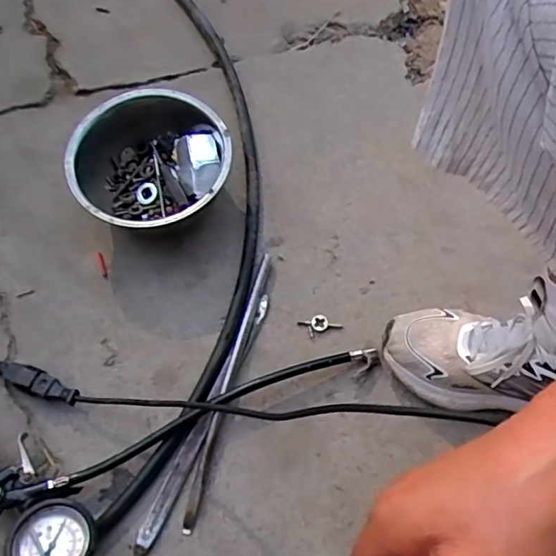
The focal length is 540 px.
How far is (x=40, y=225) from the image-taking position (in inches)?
25.98

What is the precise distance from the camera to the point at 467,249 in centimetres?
65.5

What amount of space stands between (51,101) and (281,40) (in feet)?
1.098

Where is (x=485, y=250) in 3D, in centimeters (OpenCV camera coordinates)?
(24.9, -3.3, 65.2)

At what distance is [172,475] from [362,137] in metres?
0.466

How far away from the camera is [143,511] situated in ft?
1.768

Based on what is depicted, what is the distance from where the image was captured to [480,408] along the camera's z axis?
556mm

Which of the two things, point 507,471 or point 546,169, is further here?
point 546,169

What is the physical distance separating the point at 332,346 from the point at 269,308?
8.4cm

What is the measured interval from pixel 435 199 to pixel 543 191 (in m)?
0.312

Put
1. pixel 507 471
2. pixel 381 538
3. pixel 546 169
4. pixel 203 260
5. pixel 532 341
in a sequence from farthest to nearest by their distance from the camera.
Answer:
pixel 203 260 → pixel 532 341 → pixel 546 169 → pixel 381 538 → pixel 507 471

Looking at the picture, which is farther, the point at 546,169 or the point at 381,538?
the point at 546,169

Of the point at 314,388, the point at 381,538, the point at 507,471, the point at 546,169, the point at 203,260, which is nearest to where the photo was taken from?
the point at 507,471

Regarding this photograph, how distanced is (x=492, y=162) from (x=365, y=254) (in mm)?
229

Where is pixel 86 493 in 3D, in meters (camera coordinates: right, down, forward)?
(-0.191, 0.214, 0.542)

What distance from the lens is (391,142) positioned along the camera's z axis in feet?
2.313

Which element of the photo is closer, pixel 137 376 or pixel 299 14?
pixel 137 376

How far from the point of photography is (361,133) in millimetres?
708

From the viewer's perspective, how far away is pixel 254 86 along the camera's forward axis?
29.00 inches

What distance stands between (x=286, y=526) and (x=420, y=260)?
33.0 cm

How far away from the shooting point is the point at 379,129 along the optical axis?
0.712 meters

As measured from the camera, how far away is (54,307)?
62.6cm

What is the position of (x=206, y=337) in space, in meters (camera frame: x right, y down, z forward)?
(-0.081, 0.066, 0.611)
